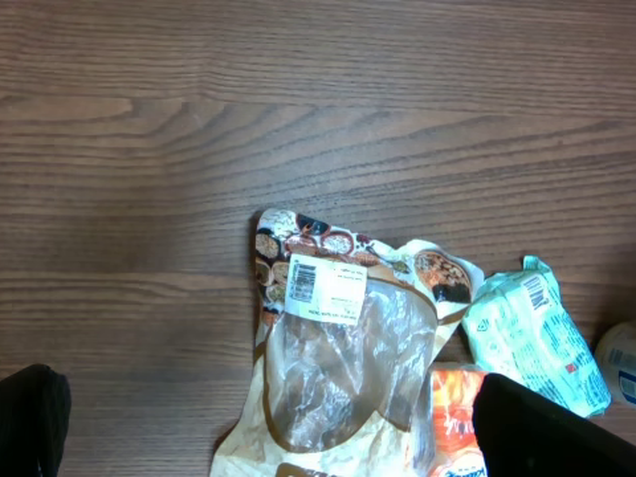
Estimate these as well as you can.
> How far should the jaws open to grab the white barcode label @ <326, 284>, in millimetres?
Maybe 48 millimetres.
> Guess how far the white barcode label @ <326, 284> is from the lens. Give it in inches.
Depth: 10.6 inches.
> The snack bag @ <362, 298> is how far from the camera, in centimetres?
About 27.0 centimetres from the camera.
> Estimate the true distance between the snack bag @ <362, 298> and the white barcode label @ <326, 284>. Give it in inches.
Somewhere around 1.0 inches.
